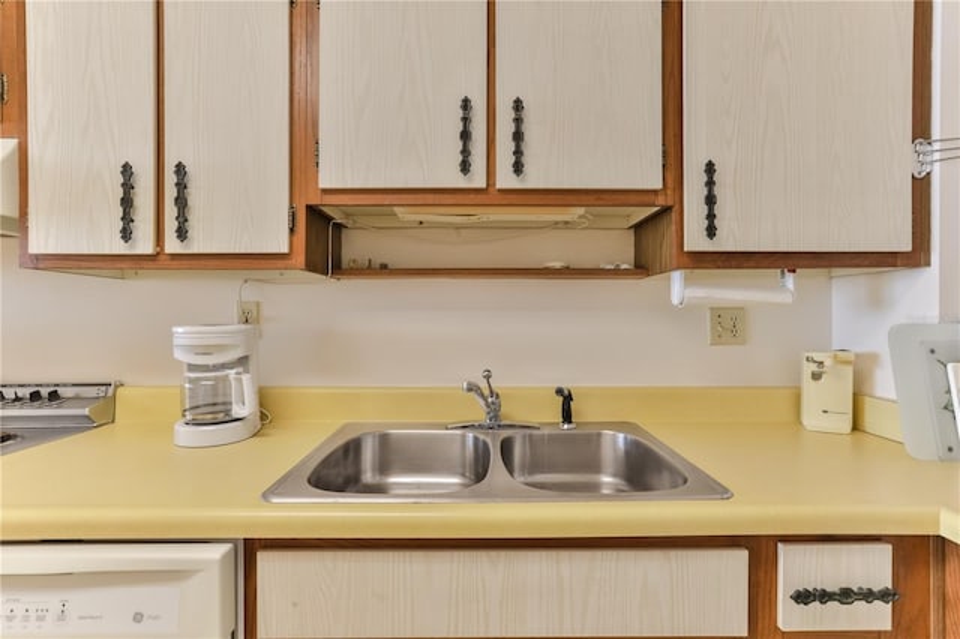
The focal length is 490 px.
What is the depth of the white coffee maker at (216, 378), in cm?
126.4
